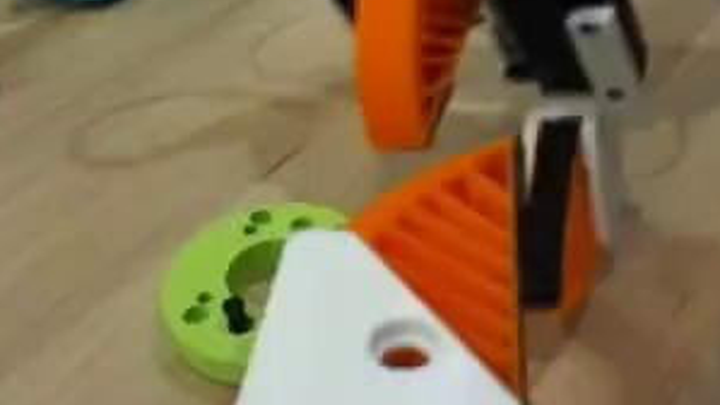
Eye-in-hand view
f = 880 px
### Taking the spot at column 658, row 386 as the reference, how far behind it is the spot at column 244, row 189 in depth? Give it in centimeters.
11.4 centimetres.

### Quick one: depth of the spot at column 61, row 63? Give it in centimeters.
55.4 centimetres.

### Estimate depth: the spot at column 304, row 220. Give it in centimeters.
40.0 centimetres.

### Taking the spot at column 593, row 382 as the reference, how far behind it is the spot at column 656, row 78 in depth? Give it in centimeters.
15.1 centimetres.

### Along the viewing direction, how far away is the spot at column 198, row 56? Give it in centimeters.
54.7 centimetres.

